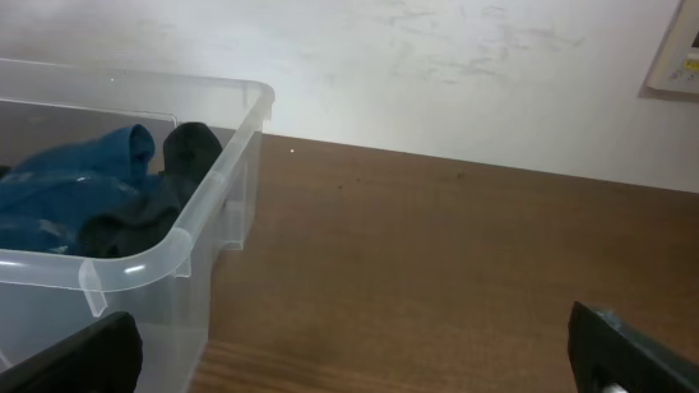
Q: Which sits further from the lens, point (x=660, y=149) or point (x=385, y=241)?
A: point (x=660, y=149)
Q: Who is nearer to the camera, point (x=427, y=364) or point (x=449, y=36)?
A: point (x=427, y=364)
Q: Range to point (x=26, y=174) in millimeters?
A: around 340 millimetres
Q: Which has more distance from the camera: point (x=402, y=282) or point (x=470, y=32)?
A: point (x=470, y=32)
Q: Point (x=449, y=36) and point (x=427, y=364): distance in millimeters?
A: around 417 millimetres
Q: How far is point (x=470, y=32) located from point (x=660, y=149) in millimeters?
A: around 320 millimetres
